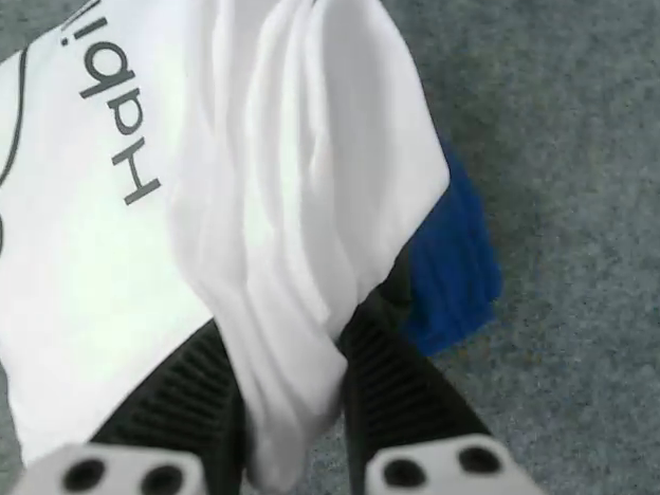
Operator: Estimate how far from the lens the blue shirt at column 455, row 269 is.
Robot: 19.8 centimetres
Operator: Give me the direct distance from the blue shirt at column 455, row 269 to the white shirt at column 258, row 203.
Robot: 11.4 centimetres
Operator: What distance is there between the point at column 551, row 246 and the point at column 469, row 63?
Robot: 9.3 centimetres
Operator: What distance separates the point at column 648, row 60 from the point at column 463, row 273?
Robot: 13.2 centimetres
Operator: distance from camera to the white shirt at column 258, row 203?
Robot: 10.8 centimetres
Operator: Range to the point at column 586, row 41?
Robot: 21.5 centimetres
